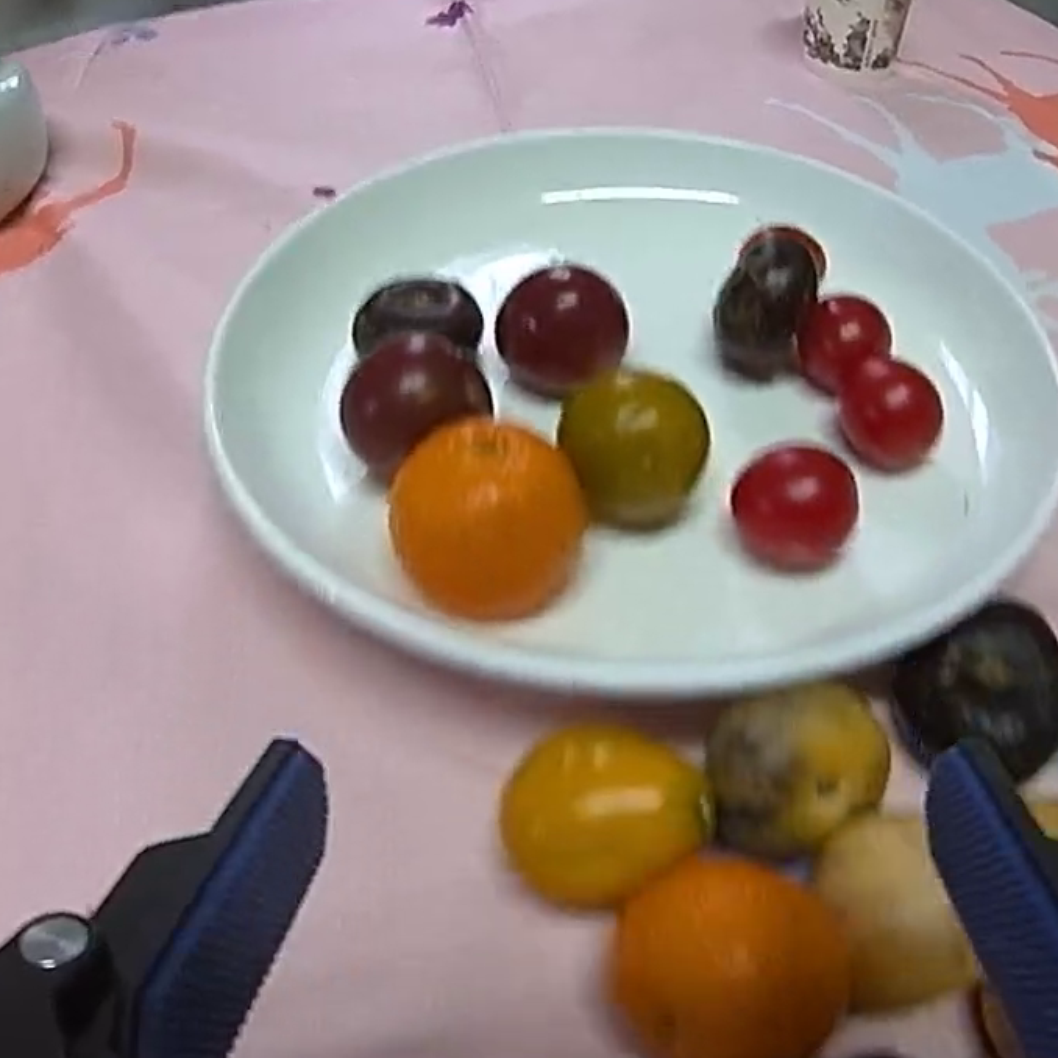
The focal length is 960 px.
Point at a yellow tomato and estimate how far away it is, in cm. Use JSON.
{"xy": [601, 813], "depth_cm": 17.5}
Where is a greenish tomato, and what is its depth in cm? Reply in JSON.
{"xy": [631, 445], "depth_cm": 23.3}
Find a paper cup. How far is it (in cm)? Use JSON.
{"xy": [859, 2], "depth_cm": 46.1}
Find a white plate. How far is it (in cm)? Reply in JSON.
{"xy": [656, 178], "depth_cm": 36.2}
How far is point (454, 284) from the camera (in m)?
0.30
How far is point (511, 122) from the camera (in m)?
0.43
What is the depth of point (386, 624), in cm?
19.6
